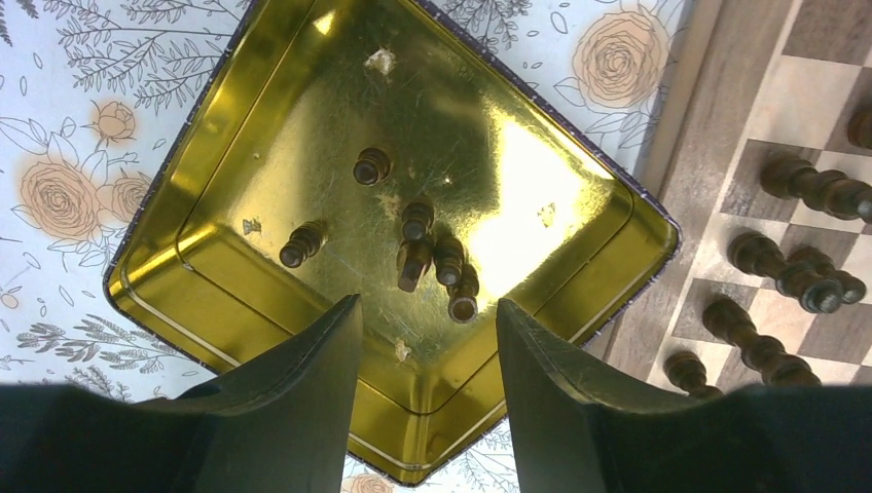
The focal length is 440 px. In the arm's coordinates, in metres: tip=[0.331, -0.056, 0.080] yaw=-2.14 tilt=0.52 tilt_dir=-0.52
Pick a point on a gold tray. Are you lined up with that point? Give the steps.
Gold tray: pixel (206, 298)
Going straight down, the gripper lands at: (437, 248)
Offset right in the picture ~ -0.116 m
Offset up in the picture ~ -0.029 m
Picture right, in the arm's axes = (cos(yaw), sin(yaw)) = (cos(-2.14), sin(-2.14)) = (-0.539, -0.842)
Picture up, in the arm's axes = (-sin(yaw), cos(yaw)) = (0.842, -0.539)
Move = offset right * picture right + offset up * picture up = -0.116 * (-0.539, -0.842) + (-0.029) * (0.842, -0.539) = (0.038, 0.113) m
Goal = tip + move = (0.331, -0.056) + (0.038, 0.113) = (0.369, 0.057) m
Length of the move = sqrt(0.038**2 + 0.113**2) = 0.119 m
Lined up (within 0.02 m)? 0.119 >= 0.02, so no
